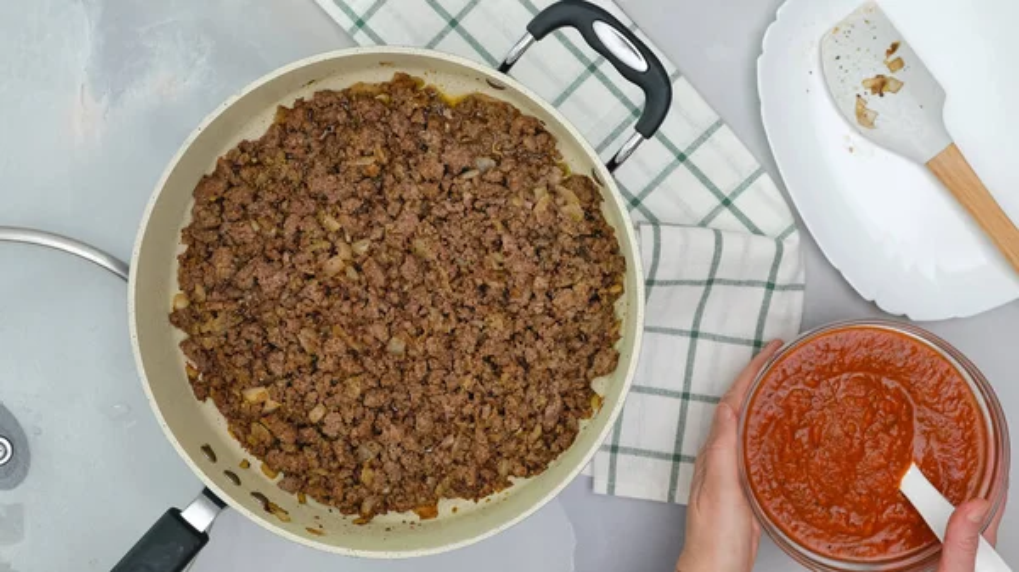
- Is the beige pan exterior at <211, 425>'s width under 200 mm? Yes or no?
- No
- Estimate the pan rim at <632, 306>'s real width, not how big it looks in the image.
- 288 mm
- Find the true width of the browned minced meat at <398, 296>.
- 260 mm
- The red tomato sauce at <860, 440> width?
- 141 mm
